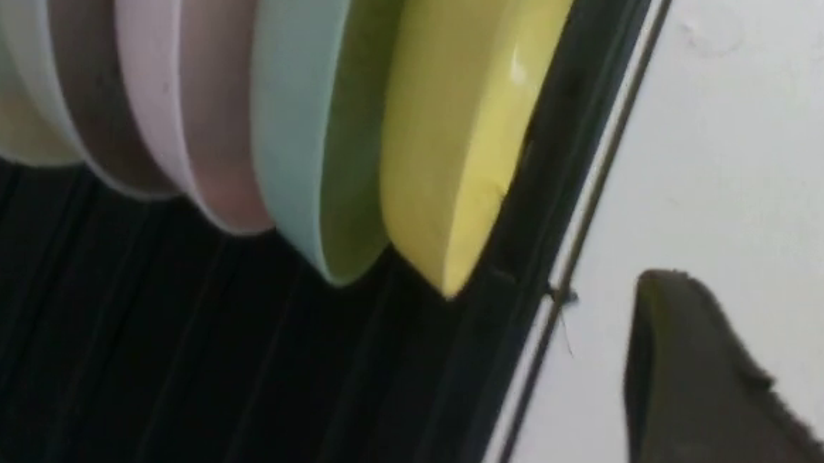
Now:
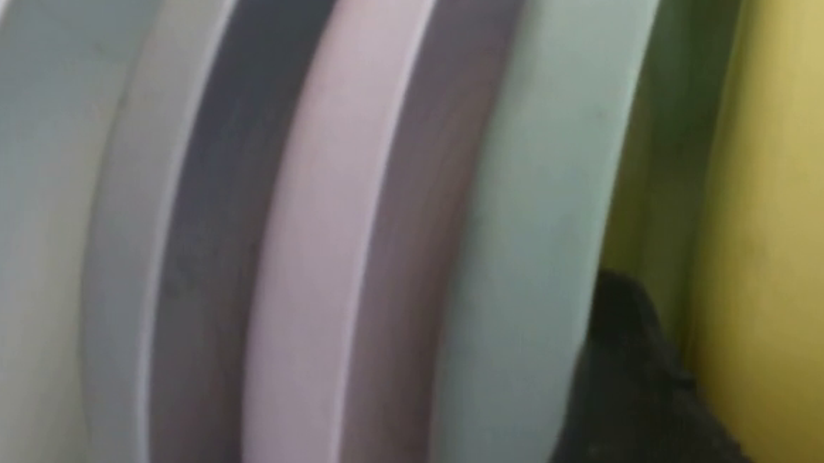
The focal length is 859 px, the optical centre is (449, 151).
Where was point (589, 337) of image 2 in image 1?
on the gripper
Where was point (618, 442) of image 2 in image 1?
on the gripper
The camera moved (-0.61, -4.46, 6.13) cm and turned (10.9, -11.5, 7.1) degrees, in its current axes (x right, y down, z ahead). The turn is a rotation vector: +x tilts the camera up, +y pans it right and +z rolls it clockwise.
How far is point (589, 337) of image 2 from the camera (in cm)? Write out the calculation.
In image 1: it moves with the camera, so can't triangulate
Estimated depth ≈ 9.1 cm
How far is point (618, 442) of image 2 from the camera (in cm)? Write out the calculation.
In image 1: it moves with the camera, so can't triangulate
Estimated depth ≈ 7.1 cm
